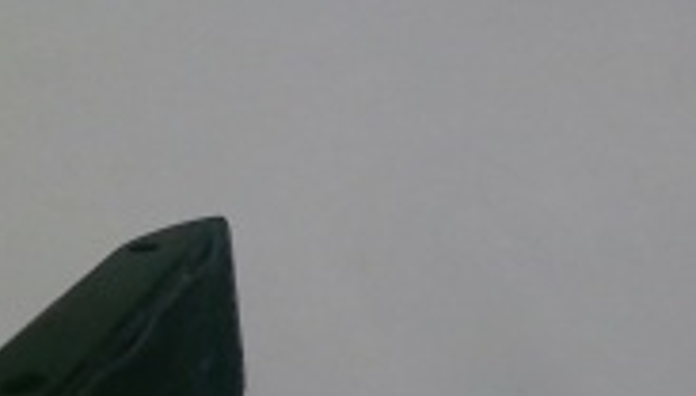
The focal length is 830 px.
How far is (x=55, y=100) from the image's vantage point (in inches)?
9.21

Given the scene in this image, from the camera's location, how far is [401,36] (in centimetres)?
29.0

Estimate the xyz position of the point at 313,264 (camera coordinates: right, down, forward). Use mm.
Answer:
(-7, 16, 206)

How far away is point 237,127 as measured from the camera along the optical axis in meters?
0.239

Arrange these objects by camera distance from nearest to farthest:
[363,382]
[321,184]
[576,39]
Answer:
[363,382], [321,184], [576,39]

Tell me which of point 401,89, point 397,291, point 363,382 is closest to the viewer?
point 363,382

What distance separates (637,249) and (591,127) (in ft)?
0.186

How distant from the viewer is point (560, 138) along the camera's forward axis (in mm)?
263

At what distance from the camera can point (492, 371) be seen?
19.0cm

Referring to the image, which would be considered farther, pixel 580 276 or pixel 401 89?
pixel 401 89

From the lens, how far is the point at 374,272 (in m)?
0.207

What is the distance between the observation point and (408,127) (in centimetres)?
25.3

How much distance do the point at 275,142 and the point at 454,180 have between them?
2.02 inches

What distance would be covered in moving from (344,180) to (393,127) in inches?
1.20

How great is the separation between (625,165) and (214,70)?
0.430ft

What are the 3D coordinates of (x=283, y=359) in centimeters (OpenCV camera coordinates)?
(-1.3, 3.5, 18.5)

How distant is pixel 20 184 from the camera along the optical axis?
21.0 cm

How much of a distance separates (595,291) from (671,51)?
0.153 m

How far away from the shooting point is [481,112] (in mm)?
265

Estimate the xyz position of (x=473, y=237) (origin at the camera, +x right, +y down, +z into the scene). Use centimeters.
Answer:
(3.4, 1.1, 22.2)

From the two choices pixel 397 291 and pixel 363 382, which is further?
pixel 397 291

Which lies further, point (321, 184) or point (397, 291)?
point (321, 184)

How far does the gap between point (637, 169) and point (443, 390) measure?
0.382ft
